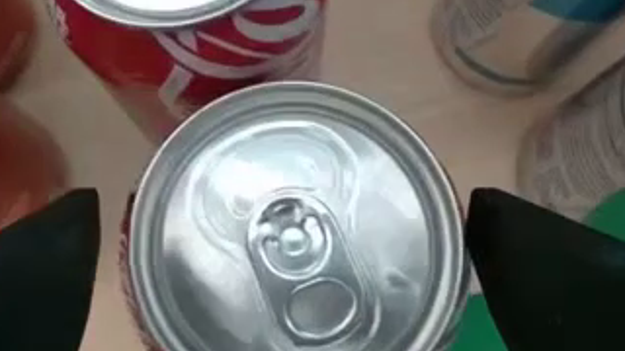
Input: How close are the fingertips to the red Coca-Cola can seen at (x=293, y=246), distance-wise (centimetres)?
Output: 1.6 centimetres
